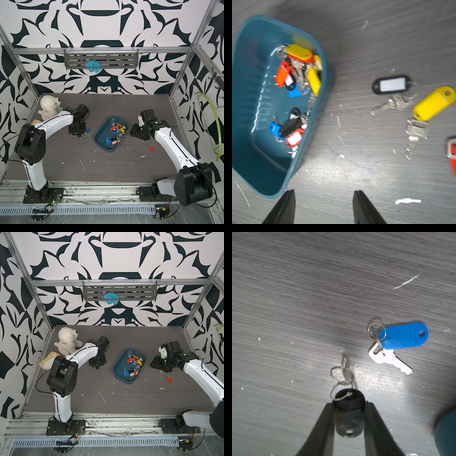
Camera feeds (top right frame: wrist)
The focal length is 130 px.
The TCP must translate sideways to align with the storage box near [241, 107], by 17 cm left.
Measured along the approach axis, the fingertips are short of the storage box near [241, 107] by 17 cm.
